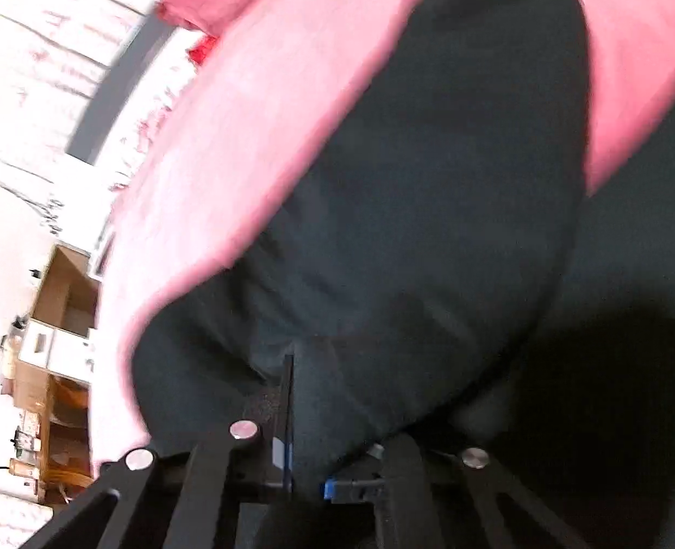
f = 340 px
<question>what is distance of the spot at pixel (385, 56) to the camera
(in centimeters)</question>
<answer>20.1</answer>
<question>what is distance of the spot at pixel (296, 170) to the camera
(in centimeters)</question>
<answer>22.3</answer>
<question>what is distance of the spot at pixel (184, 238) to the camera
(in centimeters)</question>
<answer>33.2</answer>
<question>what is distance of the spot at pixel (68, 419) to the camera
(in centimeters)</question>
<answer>109.6</answer>
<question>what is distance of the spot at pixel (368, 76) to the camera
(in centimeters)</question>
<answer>21.0</answer>
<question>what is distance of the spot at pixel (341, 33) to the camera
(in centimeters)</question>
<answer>27.4</answer>
